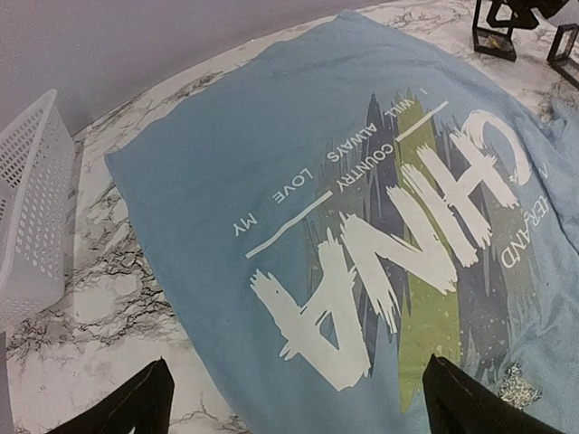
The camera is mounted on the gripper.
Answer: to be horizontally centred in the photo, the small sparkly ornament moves left.
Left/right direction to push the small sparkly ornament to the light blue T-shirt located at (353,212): left.
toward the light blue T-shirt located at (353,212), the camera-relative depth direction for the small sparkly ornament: farther
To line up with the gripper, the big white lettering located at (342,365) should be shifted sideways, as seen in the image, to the left.
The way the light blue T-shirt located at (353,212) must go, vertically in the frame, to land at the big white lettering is down.
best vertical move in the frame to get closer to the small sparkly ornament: down
